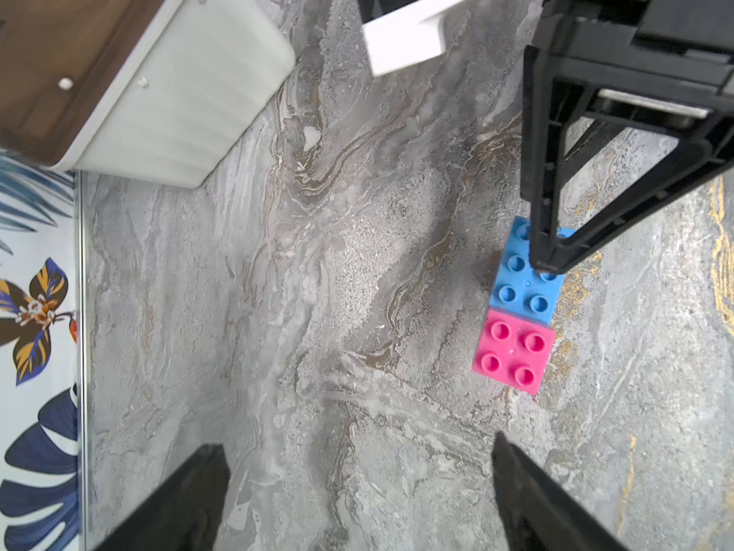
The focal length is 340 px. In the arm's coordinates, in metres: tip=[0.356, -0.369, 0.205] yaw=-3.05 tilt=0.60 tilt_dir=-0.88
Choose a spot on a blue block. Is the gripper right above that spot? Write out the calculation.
Blue block: at (525, 292)
Spot straight below the gripper: (445, 341)
Gap right in the image ≈ 0.051 m
Gap up in the image ≈ 0.042 m
Image right, in the arm's axes = (cos(yaw), sin(yaw)) = (cos(-3.05), sin(-3.05)) = (-0.996, -0.091)
Image up, in the arm's axes = (-sin(yaw), cos(yaw)) = (0.091, -0.996)
Move = gap right · image right + gap up · image up = 0.051 · (-0.996, -0.091) + 0.042 · (0.091, -0.996) = (-0.047, -0.046) m
New position = tip + move = (0.356, -0.369) + (-0.047, -0.046) = (0.309, -0.415) m
Length of the move = √((-0.047)² + (-0.046)²) = 0.066 m
Lined up (within 0.02 m)? 0.066 ≥ 0.02, so no
